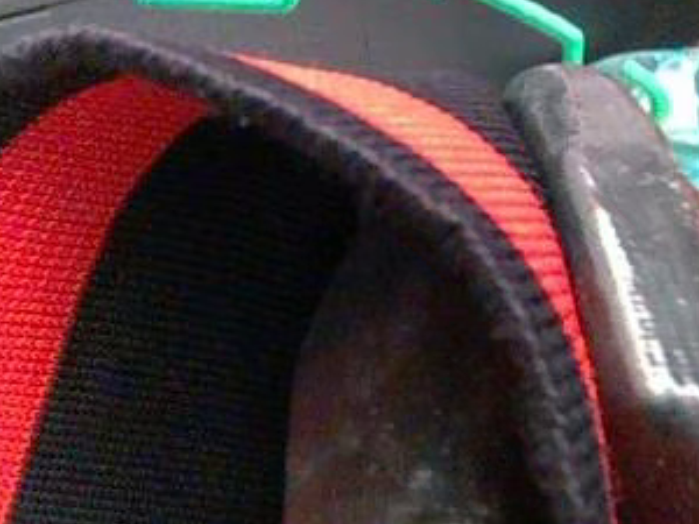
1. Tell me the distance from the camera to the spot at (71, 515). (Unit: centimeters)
8.7
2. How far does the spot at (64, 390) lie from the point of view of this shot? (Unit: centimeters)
8.5
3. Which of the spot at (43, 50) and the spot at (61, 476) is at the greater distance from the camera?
spot at (61, 476)
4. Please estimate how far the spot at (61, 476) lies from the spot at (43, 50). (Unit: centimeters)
4.1
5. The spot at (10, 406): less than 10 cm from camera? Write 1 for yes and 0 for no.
1
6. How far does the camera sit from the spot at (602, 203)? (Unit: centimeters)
6.6
